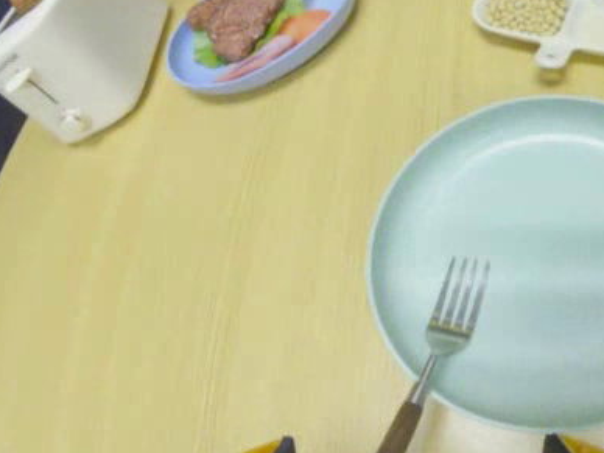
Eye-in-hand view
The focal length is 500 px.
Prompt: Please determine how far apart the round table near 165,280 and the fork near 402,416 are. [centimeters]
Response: It's about 22.3 cm.

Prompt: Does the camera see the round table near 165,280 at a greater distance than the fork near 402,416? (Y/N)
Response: Y

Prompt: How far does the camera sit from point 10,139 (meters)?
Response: 0.639 m from the camera.

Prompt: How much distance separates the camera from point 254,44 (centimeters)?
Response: Roughly 44.4 cm.

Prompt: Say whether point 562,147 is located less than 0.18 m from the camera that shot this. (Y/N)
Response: N

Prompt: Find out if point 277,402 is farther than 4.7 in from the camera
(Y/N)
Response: Y

